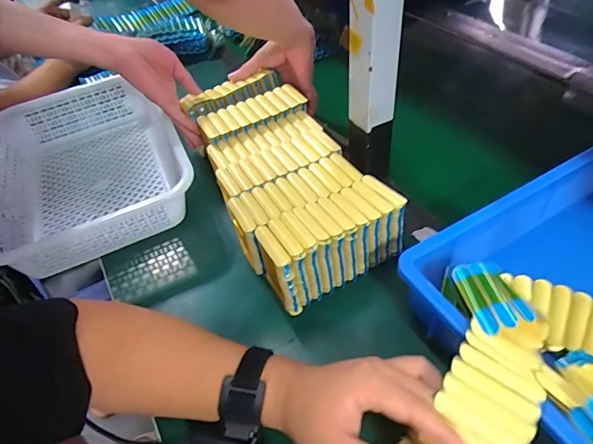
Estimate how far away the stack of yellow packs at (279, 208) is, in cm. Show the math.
Opposite edges: (225, 81), (349, 282)
Actual size ≈ 32.5 cm
Size in pixels = √((349 - 225)² + (282 - 81)²) = 236 px
Focal length ≈ 430 px
Distance from the camera = focal length × actual size / size in pixels = 430 × 32.5 / 236 = 59.2 cm
